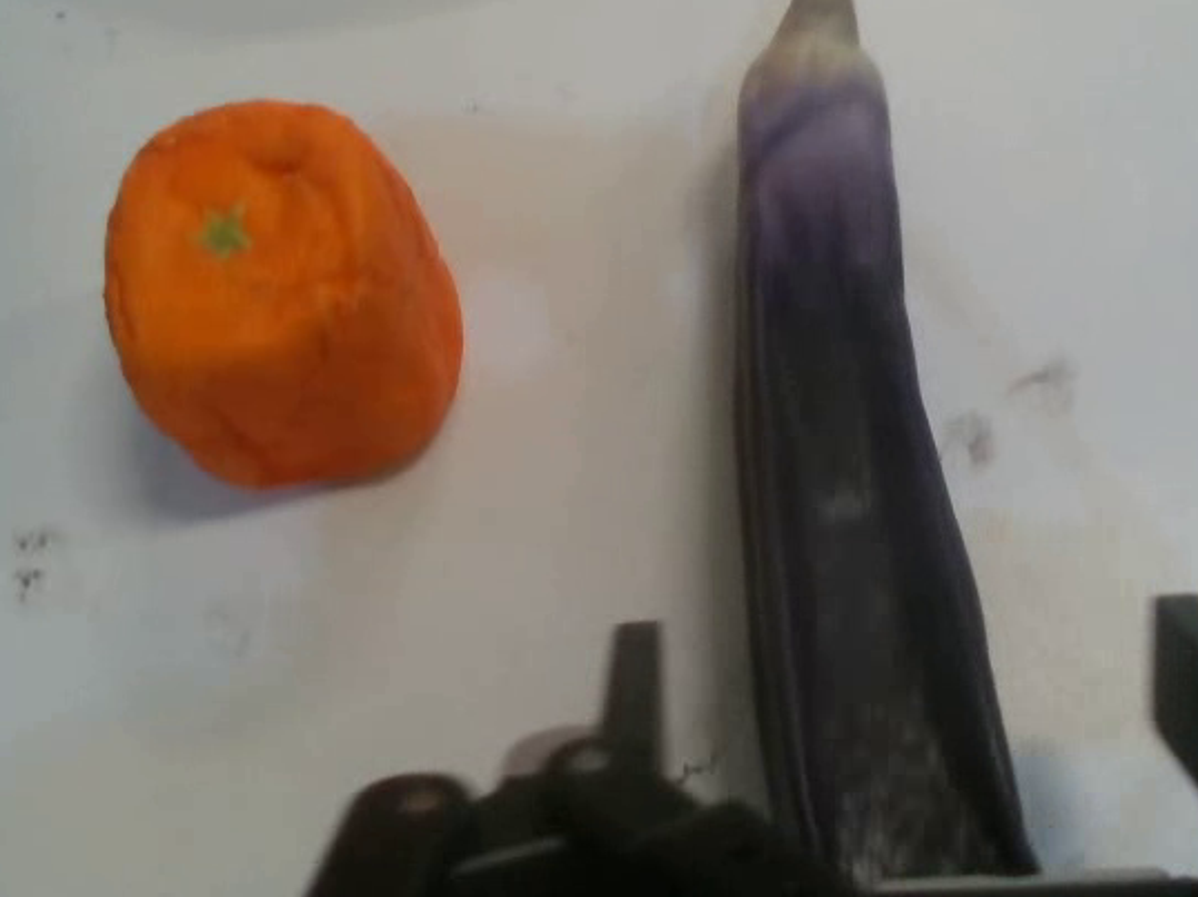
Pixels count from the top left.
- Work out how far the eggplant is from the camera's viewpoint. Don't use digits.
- Twenty-four centimetres.
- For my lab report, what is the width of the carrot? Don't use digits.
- Seven centimetres.
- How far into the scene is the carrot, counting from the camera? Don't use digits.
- Twenty-two centimetres.
